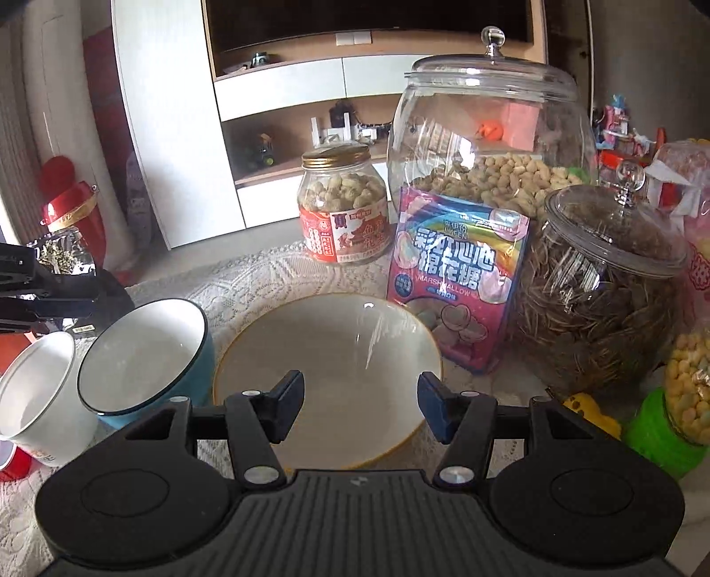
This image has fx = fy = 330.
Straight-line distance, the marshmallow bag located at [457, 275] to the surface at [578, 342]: 0.118 metres.
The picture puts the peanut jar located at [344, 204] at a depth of 0.388 metres.
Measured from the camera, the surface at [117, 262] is 1.338 metres away.
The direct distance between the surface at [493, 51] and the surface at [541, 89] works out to 0.093 metres.
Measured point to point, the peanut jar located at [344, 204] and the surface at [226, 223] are 1.348 metres apart.
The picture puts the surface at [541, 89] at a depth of 0.249 metres.
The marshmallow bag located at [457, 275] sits 0.275 metres from the camera.
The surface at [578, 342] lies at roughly 0.194 metres from the camera.
